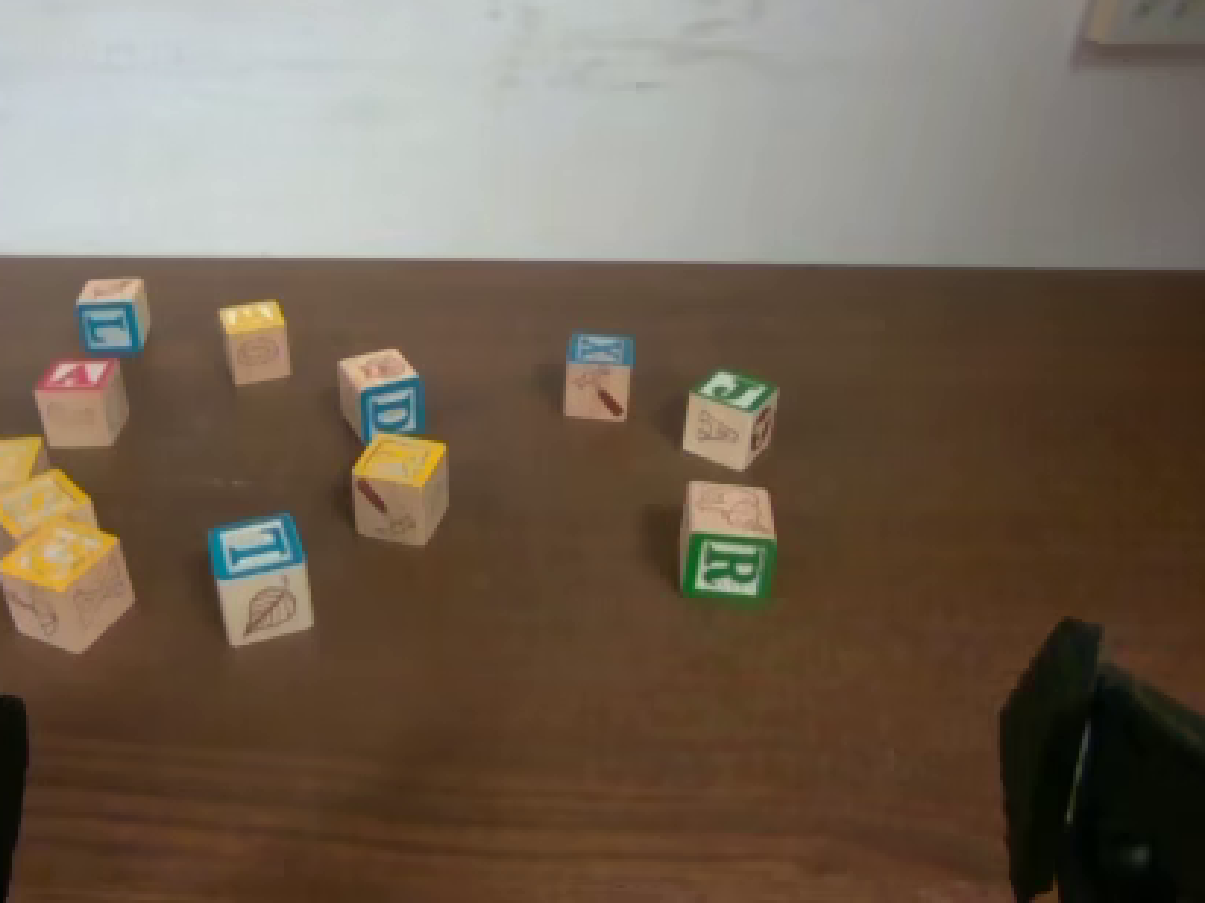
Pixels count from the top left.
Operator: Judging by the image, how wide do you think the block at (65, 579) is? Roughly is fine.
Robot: 0.04 m
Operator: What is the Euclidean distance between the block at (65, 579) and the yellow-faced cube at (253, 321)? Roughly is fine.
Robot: 0.19 m
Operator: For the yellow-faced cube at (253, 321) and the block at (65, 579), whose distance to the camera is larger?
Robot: the yellow-faced cube
